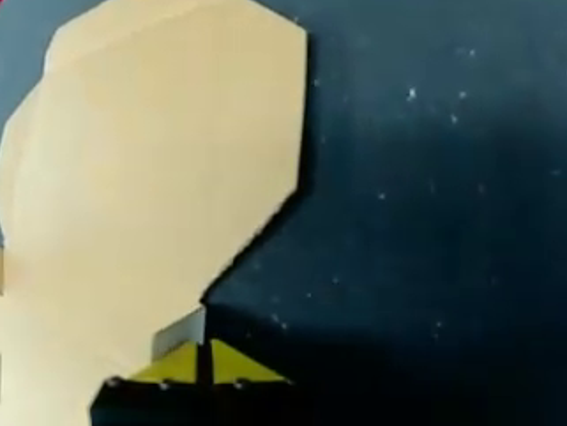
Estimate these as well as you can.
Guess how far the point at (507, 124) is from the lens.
98 mm

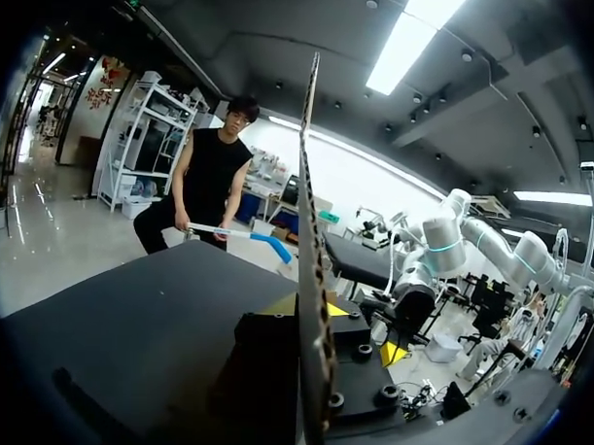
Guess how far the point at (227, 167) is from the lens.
1227 mm

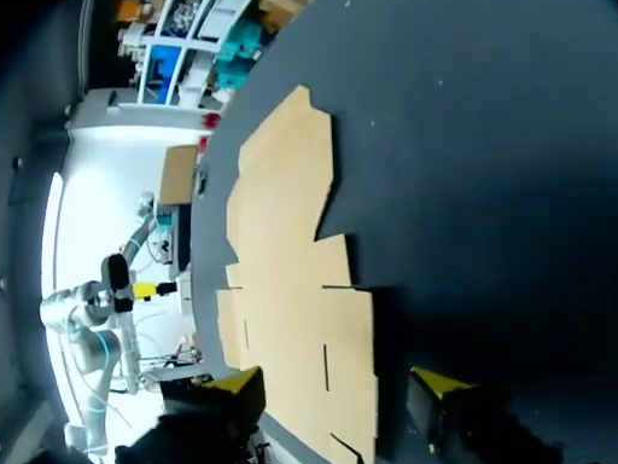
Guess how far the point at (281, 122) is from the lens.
286 mm

